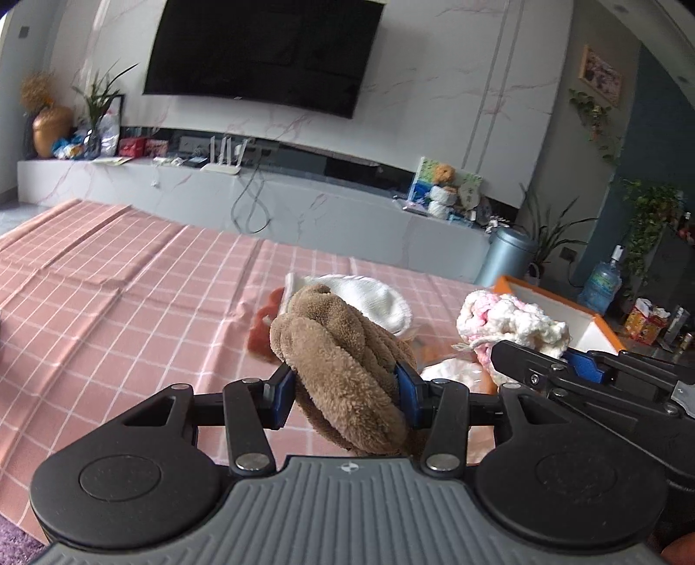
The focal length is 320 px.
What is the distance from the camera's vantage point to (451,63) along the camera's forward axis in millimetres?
1391

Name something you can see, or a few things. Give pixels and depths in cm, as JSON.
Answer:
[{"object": "pink checked tablecloth", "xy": [130, 296], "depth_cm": 35.6}]

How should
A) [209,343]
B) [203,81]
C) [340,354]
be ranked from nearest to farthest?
[340,354], [209,343], [203,81]

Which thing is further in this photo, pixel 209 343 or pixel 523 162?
pixel 523 162

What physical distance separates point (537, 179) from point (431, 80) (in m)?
0.920

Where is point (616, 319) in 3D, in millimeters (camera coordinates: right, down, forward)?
(2233, 236, 2036)

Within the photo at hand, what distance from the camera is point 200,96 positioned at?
132.5 cm

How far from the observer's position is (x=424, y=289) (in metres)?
0.598

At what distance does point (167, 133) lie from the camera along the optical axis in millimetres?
1484

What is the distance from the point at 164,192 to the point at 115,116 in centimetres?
71.0

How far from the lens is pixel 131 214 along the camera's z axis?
22.41 inches

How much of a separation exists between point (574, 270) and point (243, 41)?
8.808 ft

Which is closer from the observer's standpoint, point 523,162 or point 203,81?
point 203,81

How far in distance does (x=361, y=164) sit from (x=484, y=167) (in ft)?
2.405

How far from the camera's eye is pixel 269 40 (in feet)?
3.987

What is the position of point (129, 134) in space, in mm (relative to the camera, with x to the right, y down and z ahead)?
(-1323, -943, 1447)

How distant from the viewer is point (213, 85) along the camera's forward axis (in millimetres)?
1306

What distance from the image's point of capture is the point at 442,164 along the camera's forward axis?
1.640 m
